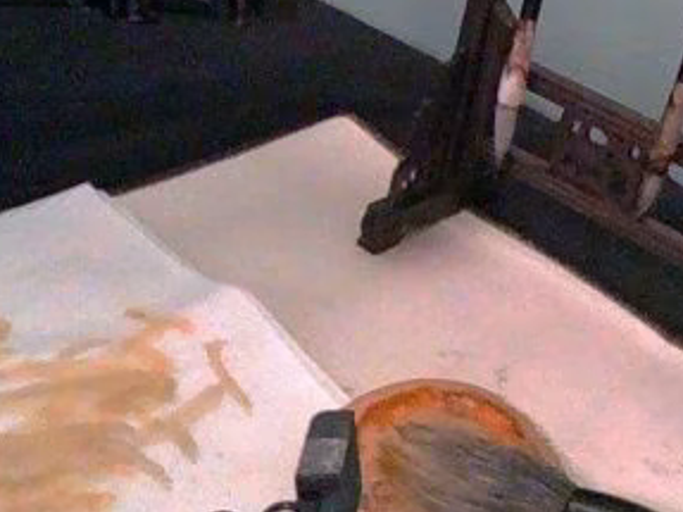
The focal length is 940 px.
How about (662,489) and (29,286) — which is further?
(29,286)

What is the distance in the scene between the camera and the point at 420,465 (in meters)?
0.33

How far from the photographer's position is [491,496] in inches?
12.49

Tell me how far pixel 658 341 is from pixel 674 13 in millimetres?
224

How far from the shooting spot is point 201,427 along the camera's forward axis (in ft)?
1.24

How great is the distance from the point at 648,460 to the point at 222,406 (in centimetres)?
17.4

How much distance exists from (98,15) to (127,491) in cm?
44.4

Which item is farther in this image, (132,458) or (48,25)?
(48,25)

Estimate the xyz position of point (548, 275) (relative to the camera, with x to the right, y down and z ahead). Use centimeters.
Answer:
(10.8, 1.0, 48.5)

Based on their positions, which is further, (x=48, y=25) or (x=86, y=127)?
(x=48, y=25)

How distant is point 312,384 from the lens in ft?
1.31

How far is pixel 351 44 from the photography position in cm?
70.6

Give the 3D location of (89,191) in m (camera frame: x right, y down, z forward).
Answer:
(-0.126, -0.034, 0.503)

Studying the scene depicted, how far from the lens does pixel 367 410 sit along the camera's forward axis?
14.64 inches

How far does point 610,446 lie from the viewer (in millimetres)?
391

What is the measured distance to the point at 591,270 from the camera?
1.612 ft

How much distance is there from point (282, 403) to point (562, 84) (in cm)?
19.2

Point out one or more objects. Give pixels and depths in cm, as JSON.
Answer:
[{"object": "brush", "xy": [555, 510], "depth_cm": 30.8}]
